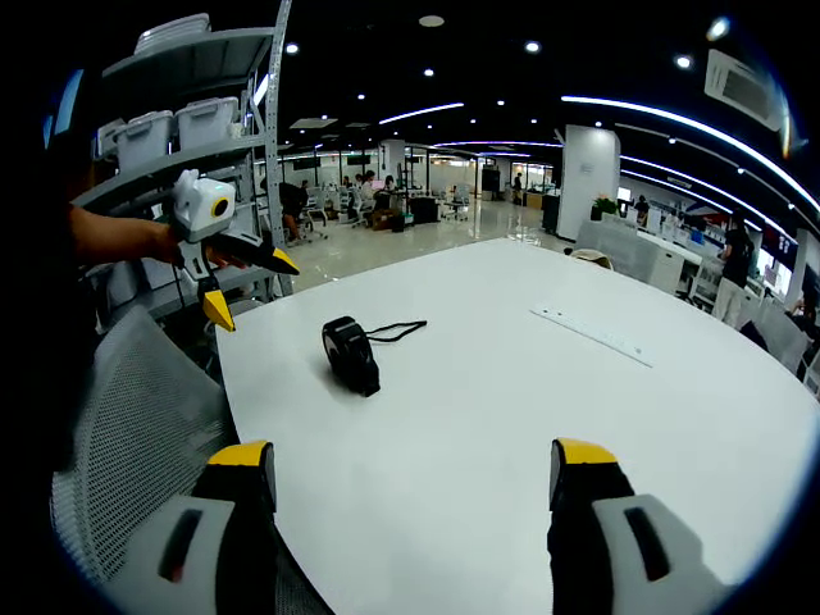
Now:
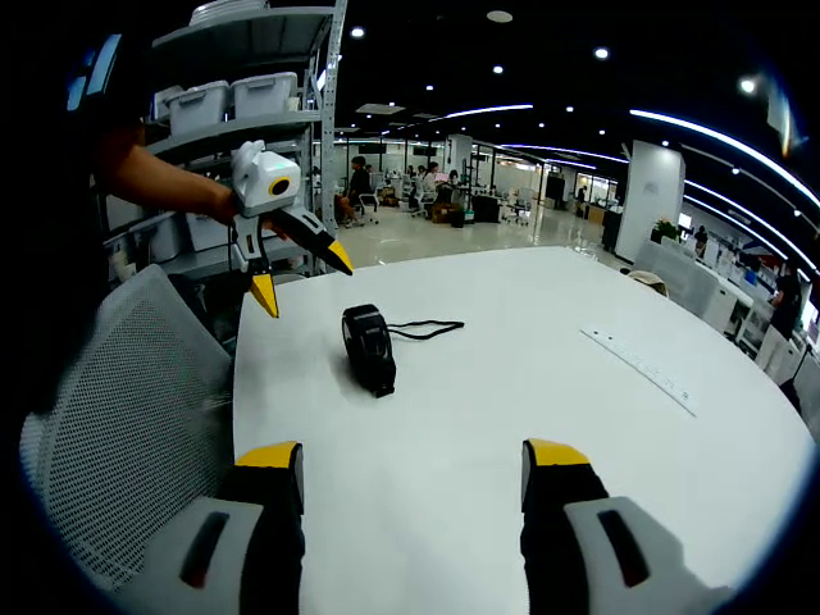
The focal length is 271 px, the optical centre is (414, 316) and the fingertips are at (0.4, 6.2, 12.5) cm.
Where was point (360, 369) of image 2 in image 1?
[346, 375]
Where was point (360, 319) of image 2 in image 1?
[341, 330]
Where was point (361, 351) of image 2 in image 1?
[347, 358]
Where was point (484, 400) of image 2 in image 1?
[460, 384]
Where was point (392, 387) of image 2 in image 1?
[378, 386]
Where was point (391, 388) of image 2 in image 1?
[377, 388]
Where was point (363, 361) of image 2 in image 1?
[348, 367]
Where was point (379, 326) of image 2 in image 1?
[359, 333]
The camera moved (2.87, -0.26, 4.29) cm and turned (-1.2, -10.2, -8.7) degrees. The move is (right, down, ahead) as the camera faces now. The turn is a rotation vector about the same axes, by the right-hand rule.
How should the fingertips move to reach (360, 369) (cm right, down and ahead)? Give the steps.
In image 1: (346, 375)
Lens distortion: small
Corrected for the turn = (346, 375) rotated by (1.2, 10.2, 8.7) degrees = (388, 360)
Shift in x = 388 - 360 = 28 px
Pixels from centre = 388 - 414 = -26 px
Depth = (focal length * move right - pixels from centre * move ahead) / shift = (271 * 2.87 - (-26) * 4.29) / 28 = (777.77 - (-111.54)) / 28 = 889.31 / 28 = 31.8 cm
Right of the camera ~ -6.5 cm
Down from the camera ~ 6.4 cm
Offset = (right, down, depth) - fingertips = (-6.5, 6.4, 31.8) - (0.4, 6.2, 12.5) = (-6.9, 0.2, 19.3) cm
Between the fingers? no
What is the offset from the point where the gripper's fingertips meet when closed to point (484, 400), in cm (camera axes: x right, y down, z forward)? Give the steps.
In image 1: (460, 384)
Lens distortion: too large to triangulate
Depth by eye ~ 30.5 cm
Right of the camera ~ 8.4 cm
Down from the camera ~ 10.0 cm
Offset = (right, down, depth) - fingertips = (8.4, 10.0, 30.5) - (0.4, 6.2, 12.5) = (8.0, 3.8, 18.0) cm
Between the fingers? no
